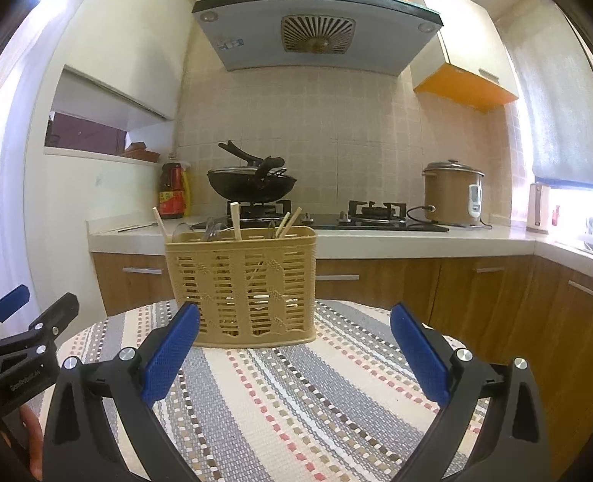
Which is closer: the sauce bottle seen at 172,191, the kitchen counter seen at 374,241?
The kitchen counter.
Which is farther out, the brown rice cooker seen at 453,193 or point 470,300?
The brown rice cooker seen at 453,193.
How far from the camera would you say point 121,274 is?
525 mm.
Which of point 276,73 and point 119,256 is the camera farther from?
Point 276,73.
Which sits closer to the camera, point 337,439 or point 172,215, in this frame?
Point 337,439.
What's the depth of point 287,48 in this frame?
816 mm.
What's the distance between the kitchen counter seen at 374,241 and point 287,48?
969 mm.
